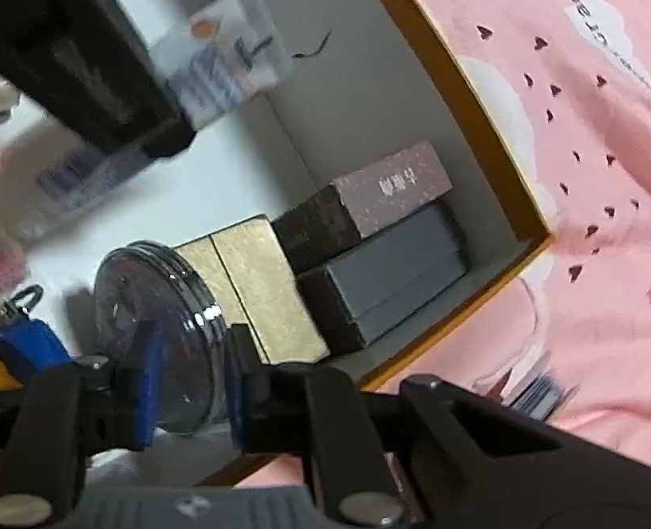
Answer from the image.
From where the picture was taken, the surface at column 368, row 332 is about twenty-two centimetres away.
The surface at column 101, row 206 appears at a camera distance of twenty-five centimetres.
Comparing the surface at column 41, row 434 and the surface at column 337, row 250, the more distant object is the surface at column 337, row 250.
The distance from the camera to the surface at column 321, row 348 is twenty-two centimetres.
